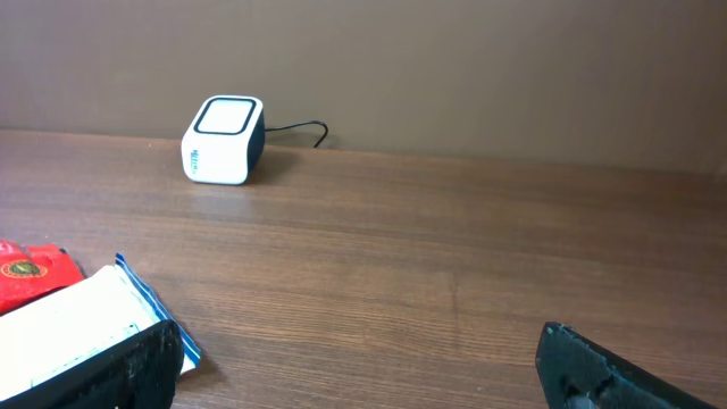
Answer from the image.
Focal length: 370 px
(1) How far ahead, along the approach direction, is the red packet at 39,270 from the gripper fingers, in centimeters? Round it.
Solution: 18 cm
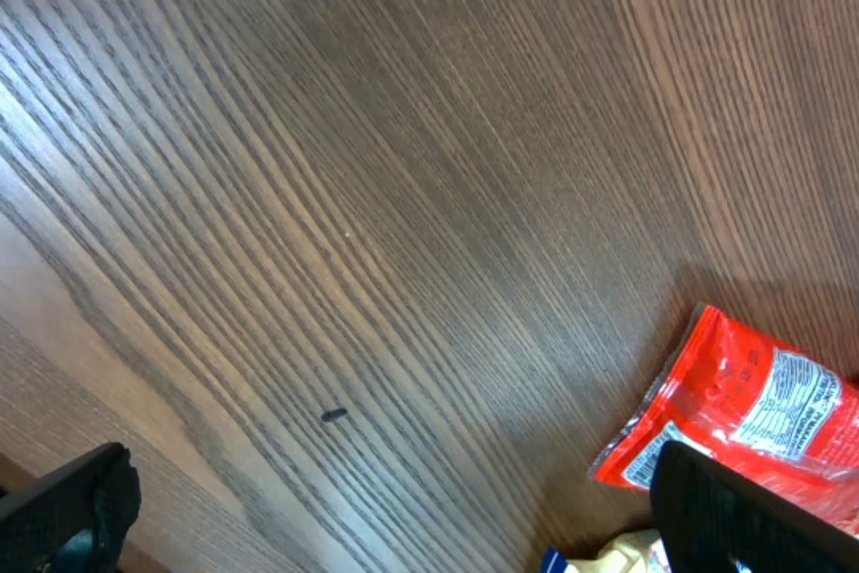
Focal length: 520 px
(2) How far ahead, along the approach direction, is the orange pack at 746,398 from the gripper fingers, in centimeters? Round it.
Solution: 12 cm
